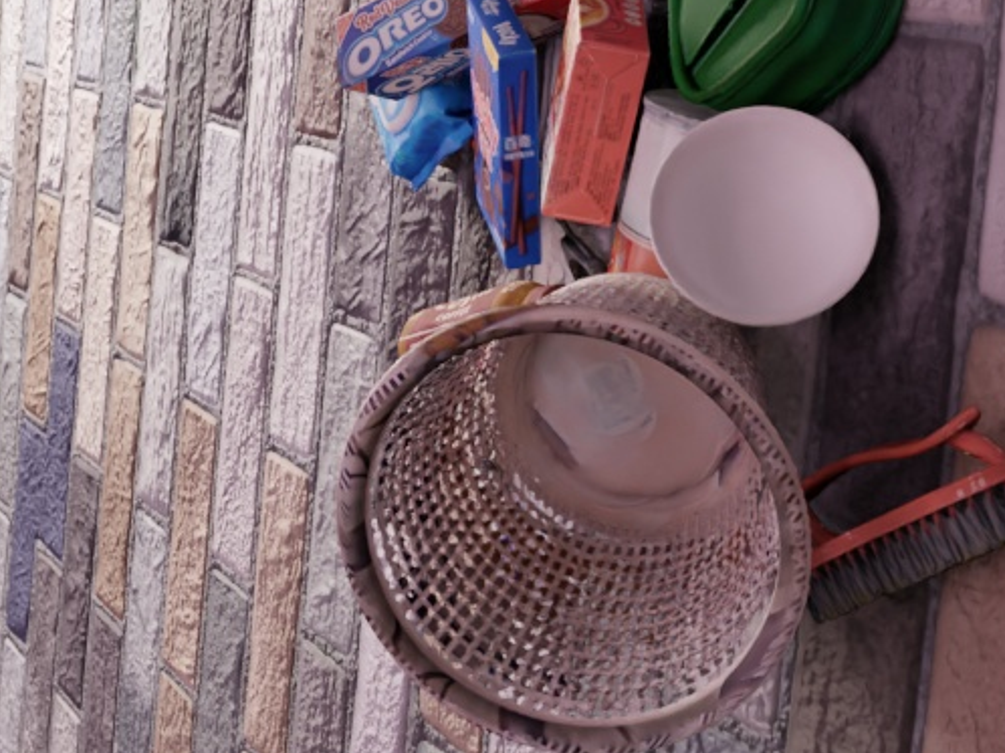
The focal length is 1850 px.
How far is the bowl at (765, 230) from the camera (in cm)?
98.1
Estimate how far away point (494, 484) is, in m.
1.259
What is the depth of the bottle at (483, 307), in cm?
123.1
